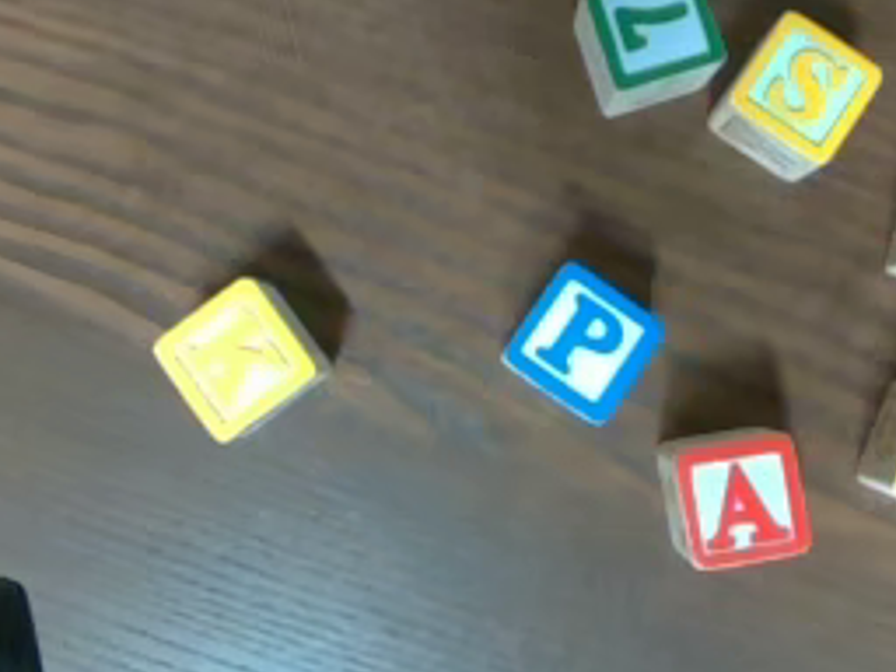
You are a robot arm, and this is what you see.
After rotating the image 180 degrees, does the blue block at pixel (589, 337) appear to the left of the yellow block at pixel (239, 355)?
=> Yes.
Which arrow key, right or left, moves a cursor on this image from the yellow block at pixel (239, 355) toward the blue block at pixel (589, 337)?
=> Right.
